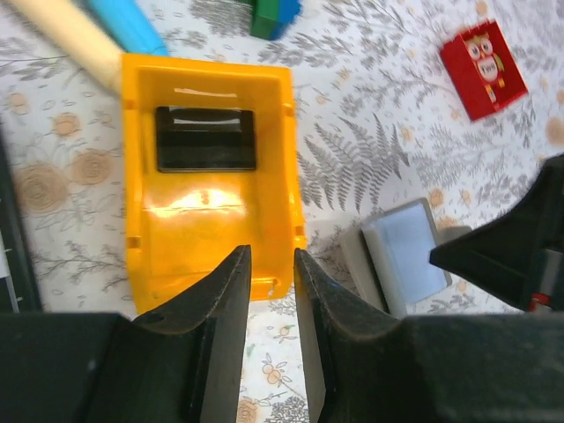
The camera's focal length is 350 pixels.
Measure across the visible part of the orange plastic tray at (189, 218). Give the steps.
Actual size ≈ 11.6 cm
Opposite edges: (126, 183), (297, 179)
Apparent size = √((297 - 126)² + (183 - 179)²) = 171 px
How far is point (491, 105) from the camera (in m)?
0.389
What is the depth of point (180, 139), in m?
0.297
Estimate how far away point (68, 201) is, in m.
0.274
